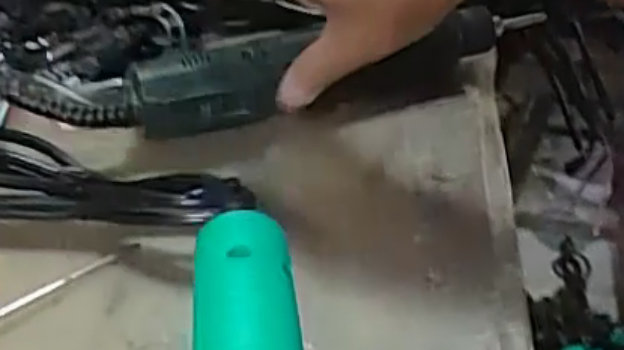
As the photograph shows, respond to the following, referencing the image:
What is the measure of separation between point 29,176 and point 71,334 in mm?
88

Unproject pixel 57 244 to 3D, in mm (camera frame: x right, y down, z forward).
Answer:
(-117, 32, 399)

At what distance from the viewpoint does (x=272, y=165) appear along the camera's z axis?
448 millimetres

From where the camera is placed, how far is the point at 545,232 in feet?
4.780

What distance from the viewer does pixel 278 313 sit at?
0.253 m

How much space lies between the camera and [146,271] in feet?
1.259

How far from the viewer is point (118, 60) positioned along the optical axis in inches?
19.08

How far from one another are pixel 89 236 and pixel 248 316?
0.170m

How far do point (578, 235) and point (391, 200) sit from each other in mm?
1119

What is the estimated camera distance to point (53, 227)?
0.398 meters

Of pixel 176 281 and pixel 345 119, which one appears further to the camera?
pixel 345 119

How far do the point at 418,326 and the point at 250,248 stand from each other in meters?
0.105

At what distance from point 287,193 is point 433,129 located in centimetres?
9.5

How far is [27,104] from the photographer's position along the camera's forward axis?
43.0 cm

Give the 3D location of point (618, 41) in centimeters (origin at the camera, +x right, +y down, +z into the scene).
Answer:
(22.2, -9.7, 63.6)

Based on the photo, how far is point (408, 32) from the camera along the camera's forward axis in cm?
35.8

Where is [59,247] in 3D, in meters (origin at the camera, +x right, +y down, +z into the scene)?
(-0.116, 0.033, 0.398)

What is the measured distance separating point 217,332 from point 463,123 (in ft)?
0.866

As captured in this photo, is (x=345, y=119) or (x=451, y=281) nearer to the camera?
(x=451, y=281)

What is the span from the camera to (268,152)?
457 mm
